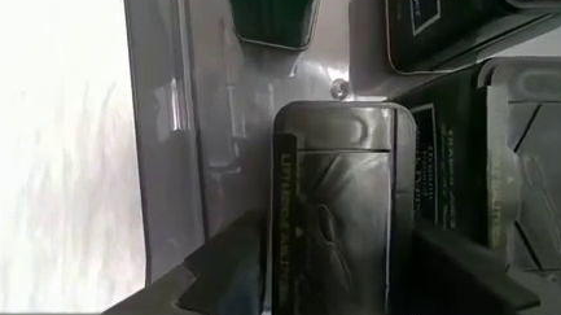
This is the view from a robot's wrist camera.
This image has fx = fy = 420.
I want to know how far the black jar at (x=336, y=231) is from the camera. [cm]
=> ~9.4 cm
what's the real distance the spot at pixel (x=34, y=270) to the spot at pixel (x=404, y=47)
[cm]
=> ~17.2 cm
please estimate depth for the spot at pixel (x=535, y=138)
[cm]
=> ~8.8 cm
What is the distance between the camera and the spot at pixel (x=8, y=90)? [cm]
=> ~17.3 cm
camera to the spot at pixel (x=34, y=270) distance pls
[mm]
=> ~174 mm
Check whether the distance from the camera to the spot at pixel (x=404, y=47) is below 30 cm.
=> Yes
